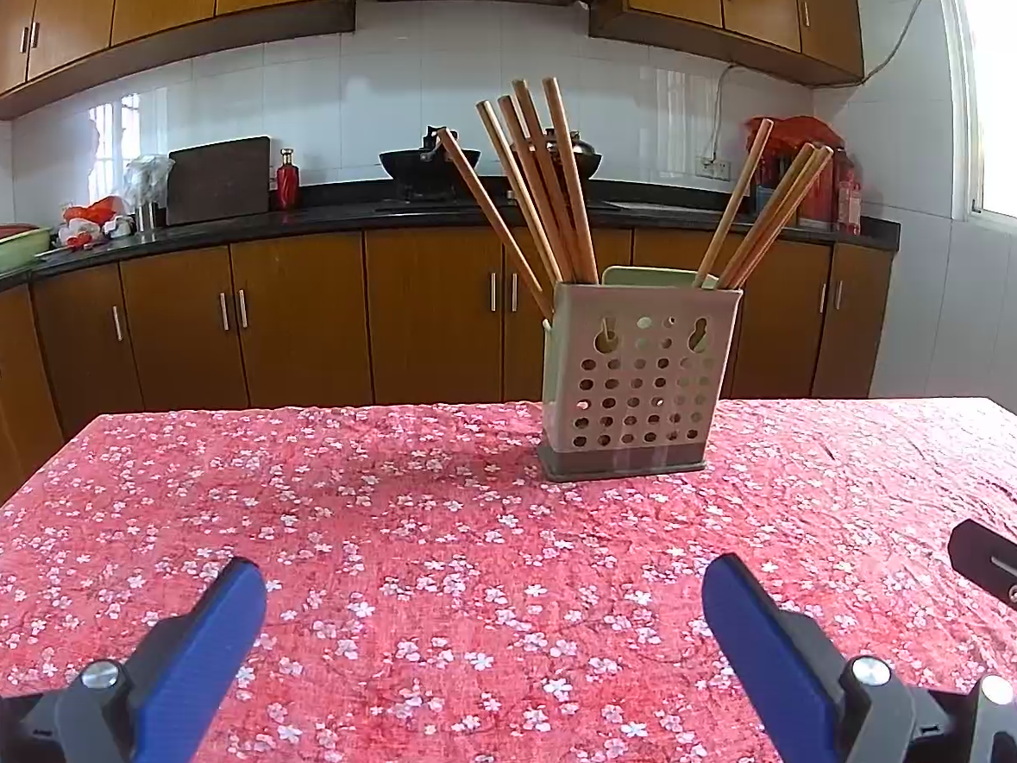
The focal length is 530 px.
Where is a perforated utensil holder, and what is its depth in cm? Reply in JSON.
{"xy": [639, 345], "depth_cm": 34.4}
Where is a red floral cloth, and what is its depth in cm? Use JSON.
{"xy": [486, 738], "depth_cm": 19.1}
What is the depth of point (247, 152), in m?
1.627
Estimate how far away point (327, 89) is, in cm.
162.7
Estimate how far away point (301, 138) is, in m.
1.687
